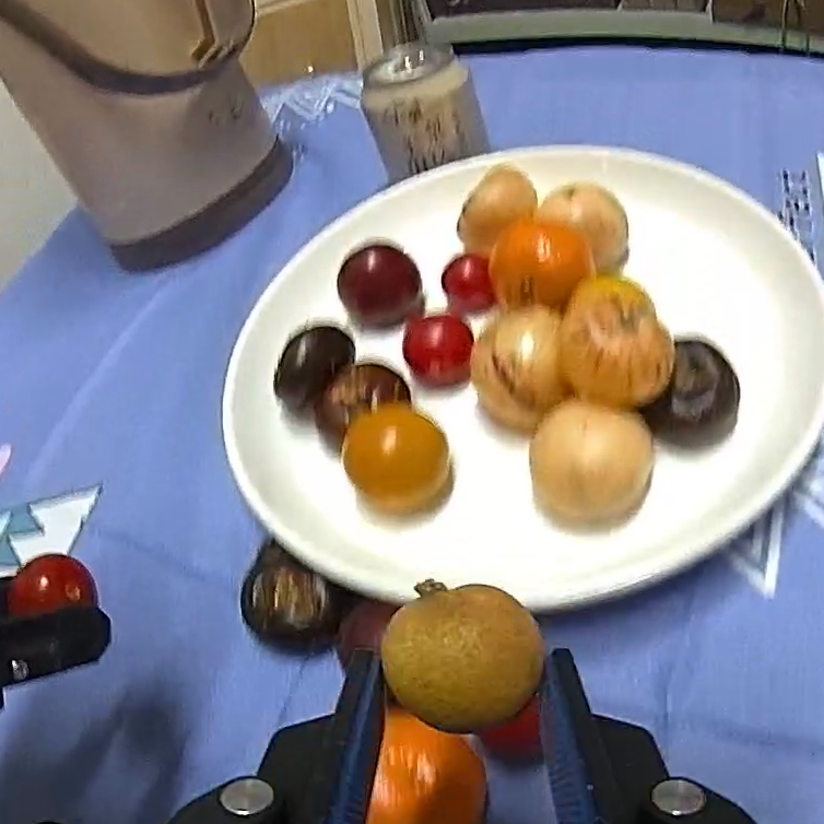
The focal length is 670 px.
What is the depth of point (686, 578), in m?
0.227
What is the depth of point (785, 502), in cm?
23.2
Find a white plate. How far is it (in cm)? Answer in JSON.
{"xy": [785, 331], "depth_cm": 24.5}
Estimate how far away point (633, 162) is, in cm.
30.5
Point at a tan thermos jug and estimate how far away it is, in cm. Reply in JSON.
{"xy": [107, 38], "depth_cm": 28.1}
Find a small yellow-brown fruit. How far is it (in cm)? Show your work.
Location: (462, 654)
Opposite edges: (384, 669), (545, 651)
Span in the image = sqrt((545 - 384)**2 + (669 - 651)**2) = 162 px
Physical span ~ 2.9 cm
Distance from the camera = focal length * physical span / span in the image = 670 * 2.9 / 162 = 12.0 cm
